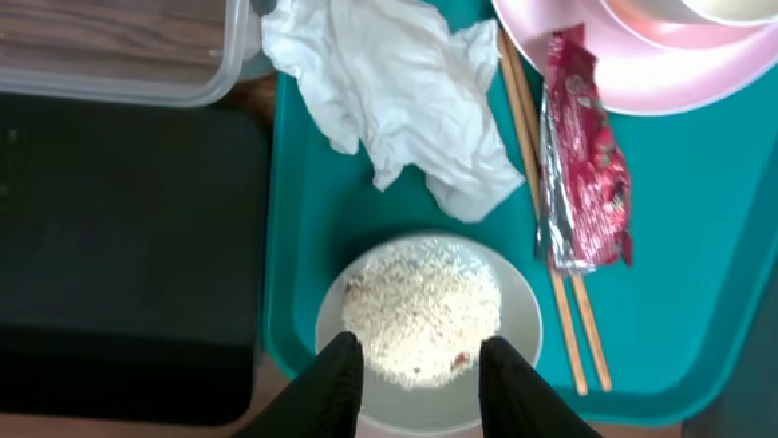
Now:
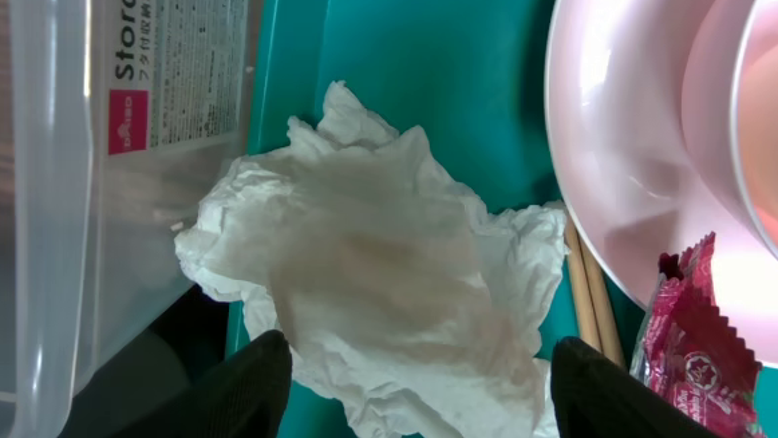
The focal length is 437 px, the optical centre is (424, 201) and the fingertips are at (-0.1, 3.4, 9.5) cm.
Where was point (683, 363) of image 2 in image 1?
[565, 84]
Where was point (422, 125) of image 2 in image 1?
out of view
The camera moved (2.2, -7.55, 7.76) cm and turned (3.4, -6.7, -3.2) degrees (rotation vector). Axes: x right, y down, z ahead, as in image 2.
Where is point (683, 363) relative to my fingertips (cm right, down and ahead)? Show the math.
Match in image 1: (565, 84)
Lens distortion: small
Without the rotation = (565, 84) rotated by (-3.4, 6.7, 3.2) degrees = (627, 116)
Disparity in y = 116 - 363 = -247 px
Pixels from centre = 116 - 201 = -85 px
Depth = (focal length * move down - pixels from centre * move ahead) / disparity = (437 * (-7.55) - (-85) * 7.76) / (-247) = (-3299.35 - (-659.6)) / (-247) = -2639.75 / (-247) = 10.7 cm
Right of the camera = (x - centre x) * depth / focal length = (683 - 424) * 10.7 / 437 = 6.3 cm
Down from the camera = (y - centre y) * depth / focal length = (363 - 201) * 10.7 / 437 = 4.0 cm
From the fingertips = (right, down, depth) - fingertips = (6.3, 4.0, 10.7) - (-0.1, 3.4, 9.5) = (6.4, 0.6, 1.2) cm
Between the fingers? no
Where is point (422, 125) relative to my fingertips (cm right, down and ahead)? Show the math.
Match in image 1: out of view, so can't triangulate
Depth ≈ 15.1 cm
Right of the camera = (x - centre x) * depth / focal length = (422 - 424) * 15.1 / 437 = -0.1 cm
Down from the camera = (y - centre y) * depth / focal length = (125 - 201) * 15.1 / 437 = -2.6 cm
From the fingertips = (right, down, depth) - fingertips = (-0.1, -2.6, 15.1) - (-0.1, 3.4, 9.5) = (0.0, -6.0, 5.6) cm
Between the fingers? no
